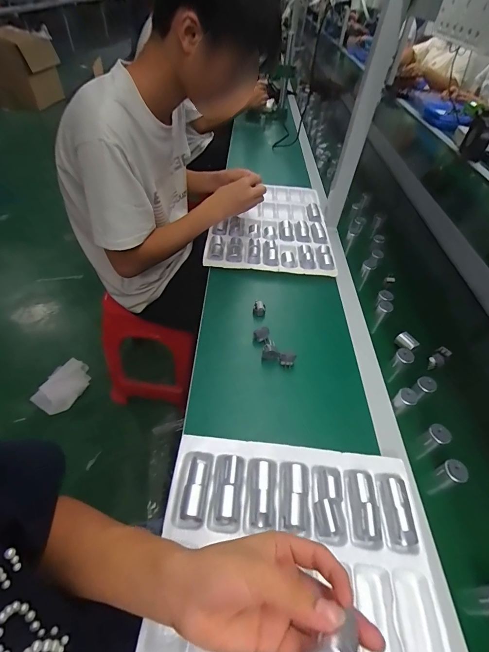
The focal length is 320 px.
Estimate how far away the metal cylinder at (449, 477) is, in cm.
47.9
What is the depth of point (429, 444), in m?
0.50
